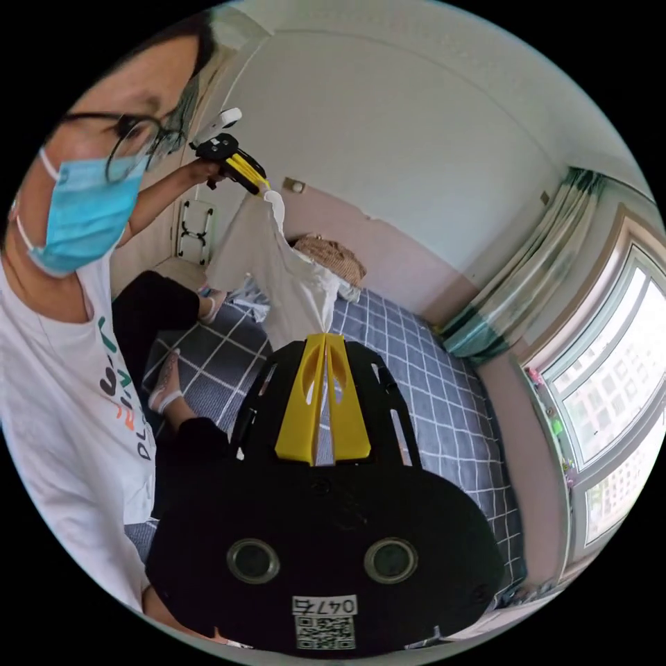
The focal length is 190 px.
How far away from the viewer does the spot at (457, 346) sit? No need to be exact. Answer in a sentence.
In this image, the depth of the spot at (457, 346) is roughly 5ft.
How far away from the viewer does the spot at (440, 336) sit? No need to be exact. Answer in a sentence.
In this image, the depth of the spot at (440, 336) is roughly 5ft.
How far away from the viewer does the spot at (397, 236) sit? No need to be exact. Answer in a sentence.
In this image, the depth of the spot at (397, 236) is roughly 4ft.
